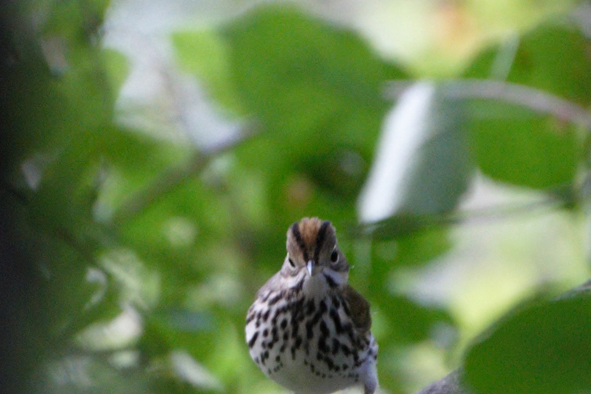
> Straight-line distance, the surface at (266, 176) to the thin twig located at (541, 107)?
0.191 m
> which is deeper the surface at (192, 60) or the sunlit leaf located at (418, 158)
the surface at (192, 60)
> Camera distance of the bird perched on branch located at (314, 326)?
0.601 m
